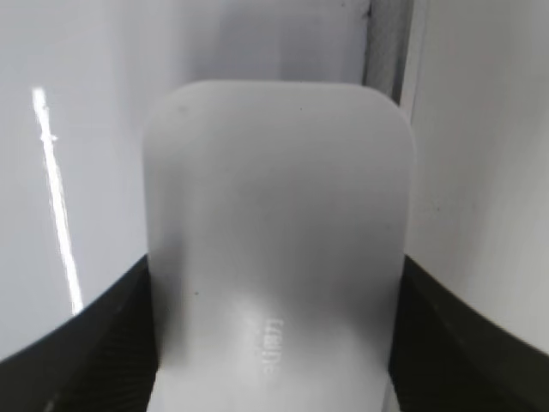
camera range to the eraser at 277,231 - 0.099 m
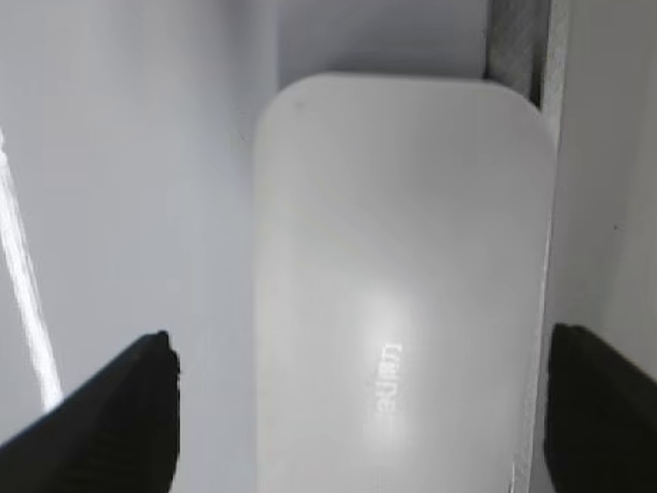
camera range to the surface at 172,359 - 0.120 m
